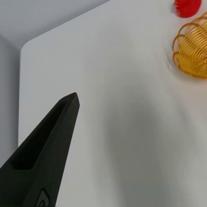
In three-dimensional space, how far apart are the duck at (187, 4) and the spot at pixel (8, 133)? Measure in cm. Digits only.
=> 41.1
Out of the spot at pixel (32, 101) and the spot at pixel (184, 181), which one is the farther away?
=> spot at pixel (32, 101)
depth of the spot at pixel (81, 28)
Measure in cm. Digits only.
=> 52.6
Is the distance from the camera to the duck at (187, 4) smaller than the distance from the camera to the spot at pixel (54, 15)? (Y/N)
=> Y
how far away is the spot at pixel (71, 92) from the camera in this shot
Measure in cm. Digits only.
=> 44.8
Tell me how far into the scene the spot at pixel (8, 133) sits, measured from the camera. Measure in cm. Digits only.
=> 45.6
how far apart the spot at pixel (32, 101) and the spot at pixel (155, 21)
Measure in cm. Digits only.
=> 29.9
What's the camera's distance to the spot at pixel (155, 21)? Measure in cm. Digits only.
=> 43.2
